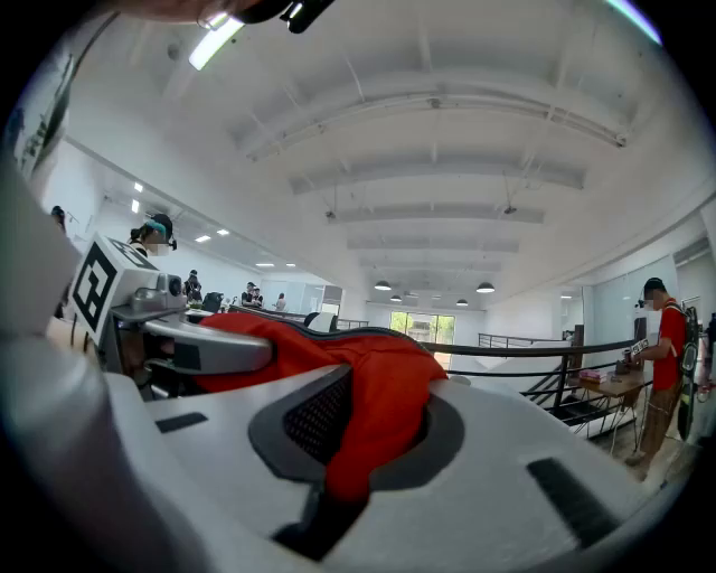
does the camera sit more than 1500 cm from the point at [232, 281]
No
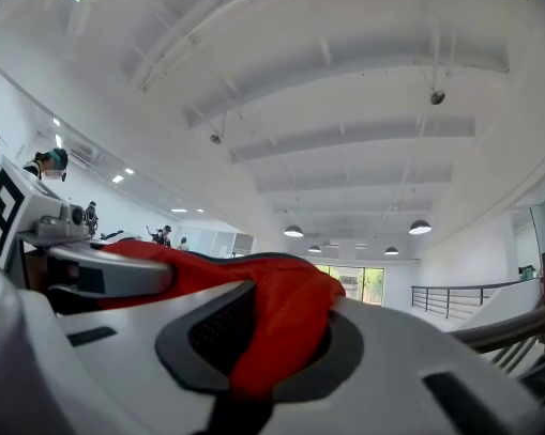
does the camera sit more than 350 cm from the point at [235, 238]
Yes
